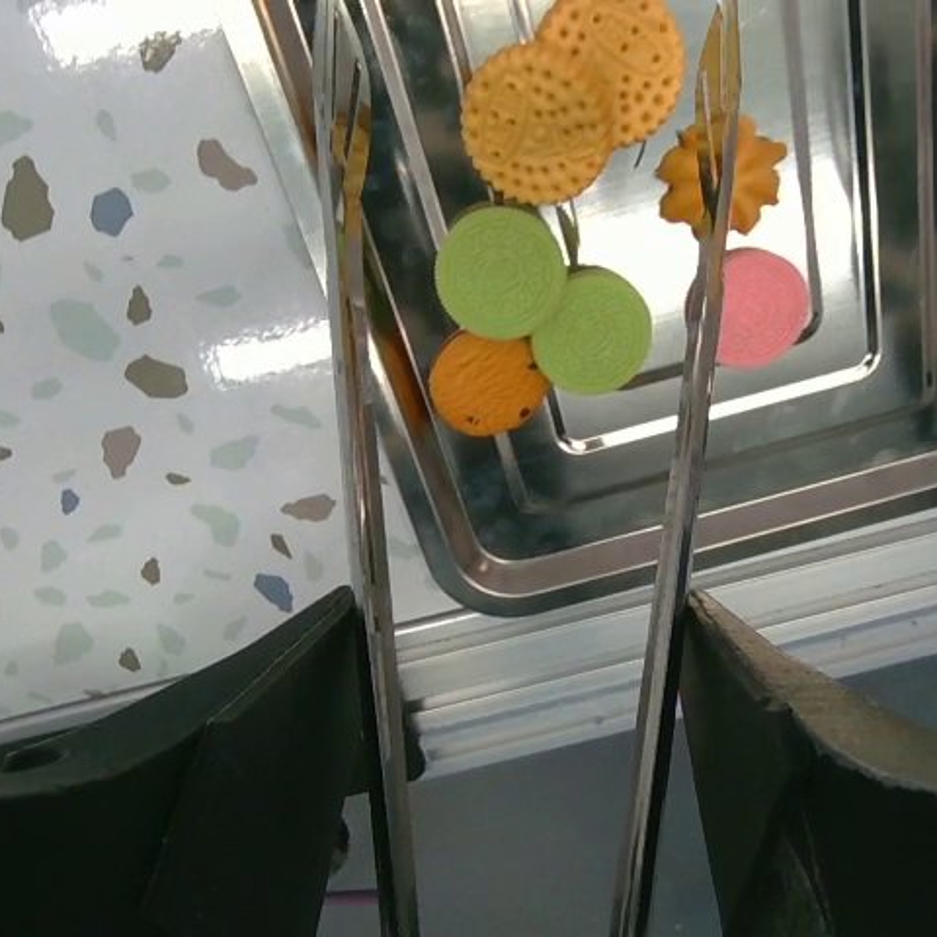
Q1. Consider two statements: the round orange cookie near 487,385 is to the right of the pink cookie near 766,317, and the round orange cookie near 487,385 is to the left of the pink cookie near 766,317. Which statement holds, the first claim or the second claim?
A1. The second claim

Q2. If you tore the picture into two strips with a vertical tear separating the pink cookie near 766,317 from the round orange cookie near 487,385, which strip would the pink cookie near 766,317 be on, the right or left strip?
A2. Right

